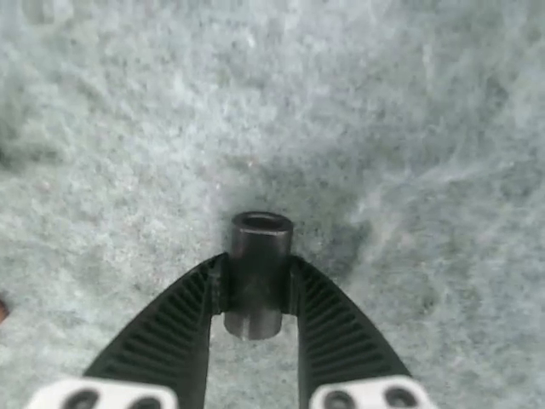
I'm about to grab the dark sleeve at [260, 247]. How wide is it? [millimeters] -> Approx. 16 mm
